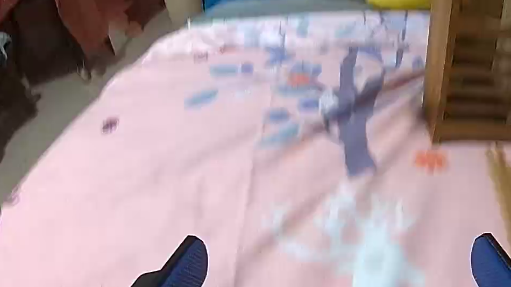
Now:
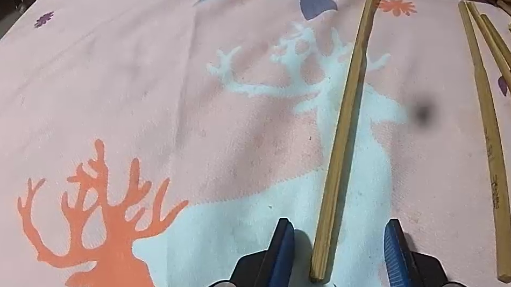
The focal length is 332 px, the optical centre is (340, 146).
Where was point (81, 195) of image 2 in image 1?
out of view
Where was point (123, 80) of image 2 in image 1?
[188, 219]
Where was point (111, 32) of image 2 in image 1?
[175, 163]
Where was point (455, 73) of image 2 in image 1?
[477, 233]
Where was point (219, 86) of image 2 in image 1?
[272, 240]
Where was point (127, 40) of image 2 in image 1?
[191, 176]
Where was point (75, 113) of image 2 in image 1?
[144, 240]
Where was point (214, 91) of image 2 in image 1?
[268, 246]
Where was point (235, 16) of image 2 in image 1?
[287, 169]
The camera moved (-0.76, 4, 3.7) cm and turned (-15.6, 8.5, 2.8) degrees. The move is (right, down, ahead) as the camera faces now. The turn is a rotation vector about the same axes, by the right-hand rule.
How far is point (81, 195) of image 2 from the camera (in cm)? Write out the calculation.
Same point in image 1: out of view, so can't triangulate
Estimated depth ≈ 12.1 cm
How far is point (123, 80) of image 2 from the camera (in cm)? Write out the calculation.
Same point in image 1: (188, 219)
Lens distortion: too large to triangulate
Estimated depth ≈ 16.3 cm
